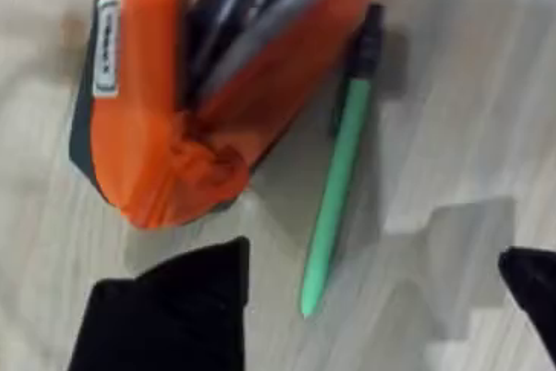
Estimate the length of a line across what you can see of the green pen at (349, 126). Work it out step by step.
True size ≈ 14.7 cm
Endpoints: (312, 313), (374, 5)
Size in pixels = √((374 − 312)² + (313 − 5)²) = 314 px
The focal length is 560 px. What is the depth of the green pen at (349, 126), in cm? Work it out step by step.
Depth = focal length × true size ÷ size in pixels = 560 × 14.7 ÷ 314 = 26.2 cm
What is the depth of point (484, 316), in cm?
28.4
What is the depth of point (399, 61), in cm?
26.2
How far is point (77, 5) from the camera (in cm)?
24.8
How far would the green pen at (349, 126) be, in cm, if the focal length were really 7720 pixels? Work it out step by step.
Depth = focal length × true size ÷ size in pixels = 7720 × 14.7 ÷ 314 = 361.4 cm
